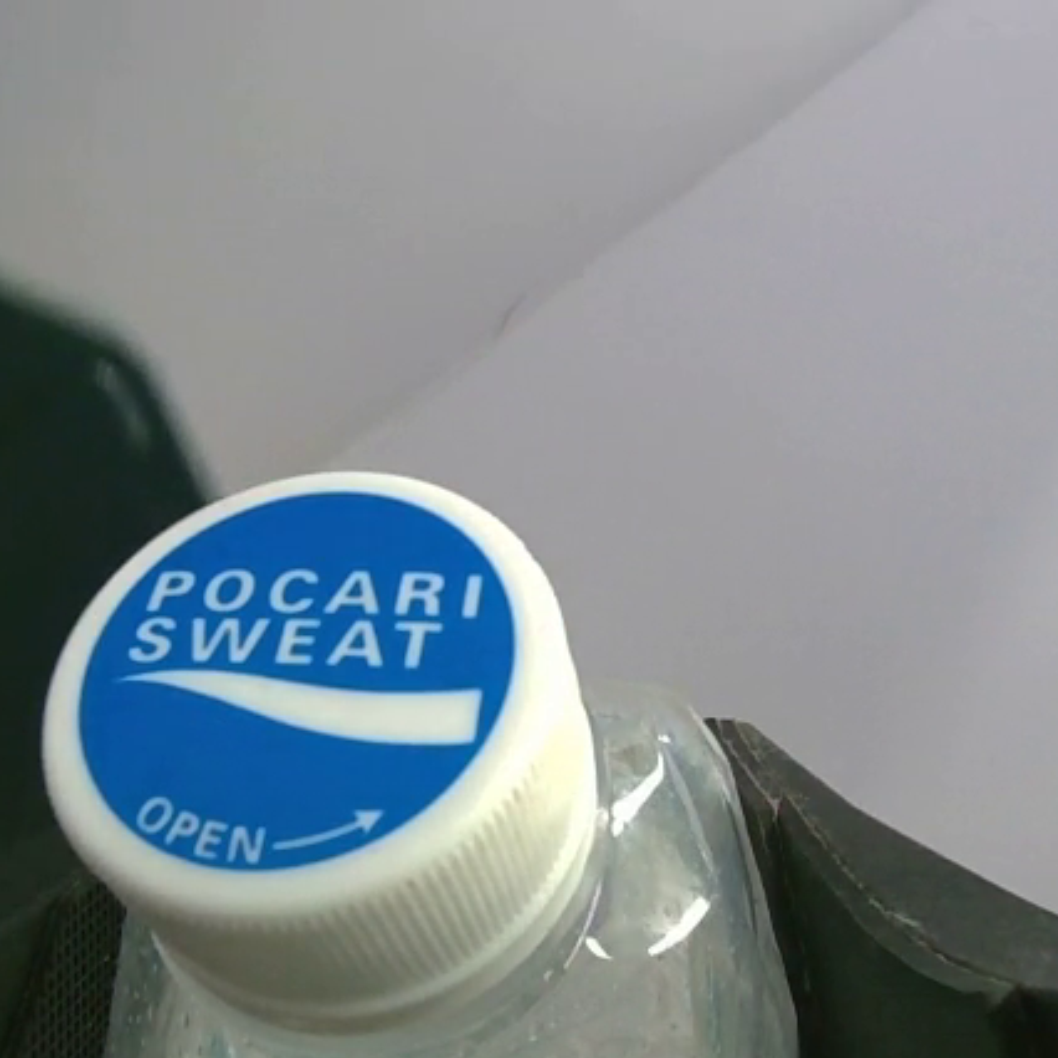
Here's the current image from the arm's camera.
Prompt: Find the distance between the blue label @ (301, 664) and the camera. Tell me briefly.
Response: Its depth is about 78mm.

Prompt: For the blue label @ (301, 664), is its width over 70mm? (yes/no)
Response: no

